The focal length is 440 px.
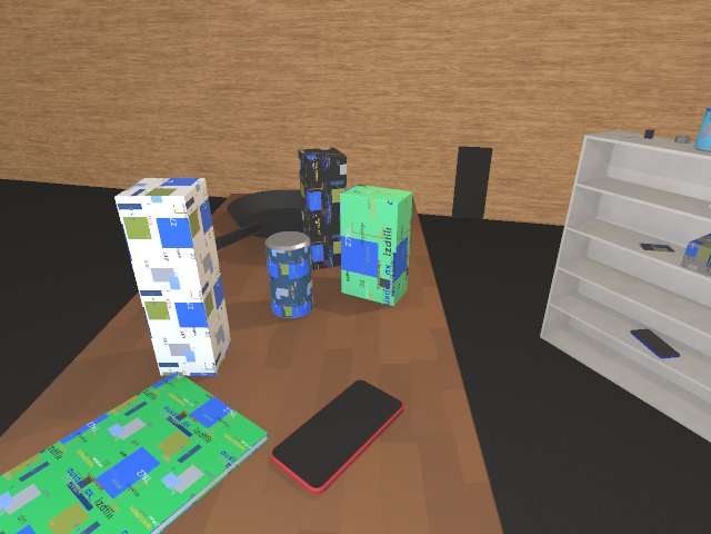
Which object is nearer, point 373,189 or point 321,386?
point 321,386

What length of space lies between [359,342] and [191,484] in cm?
28.3

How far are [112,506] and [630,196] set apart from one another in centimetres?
144.5

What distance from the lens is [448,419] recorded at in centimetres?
49.4

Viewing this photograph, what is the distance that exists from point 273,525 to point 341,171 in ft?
1.785

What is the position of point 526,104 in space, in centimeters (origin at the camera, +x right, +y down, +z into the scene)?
(98.1, -93.6, 253.2)

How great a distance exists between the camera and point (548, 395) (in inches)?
56.35

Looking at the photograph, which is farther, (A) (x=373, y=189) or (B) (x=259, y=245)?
(B) (x=259, y=245)

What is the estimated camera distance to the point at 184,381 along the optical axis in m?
0.540

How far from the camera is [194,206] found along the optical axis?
1.596 feet

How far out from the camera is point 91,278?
216.6 cm

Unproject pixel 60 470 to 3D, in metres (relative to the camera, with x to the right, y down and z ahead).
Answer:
(-0.286, 0.197, 0.427)

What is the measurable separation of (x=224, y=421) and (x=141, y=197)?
254 millimetres

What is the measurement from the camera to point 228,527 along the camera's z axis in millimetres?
385

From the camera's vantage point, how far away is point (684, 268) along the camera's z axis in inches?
47.96

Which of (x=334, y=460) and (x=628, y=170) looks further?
(x=628, y=170)

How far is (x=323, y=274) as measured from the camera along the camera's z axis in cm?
81.1
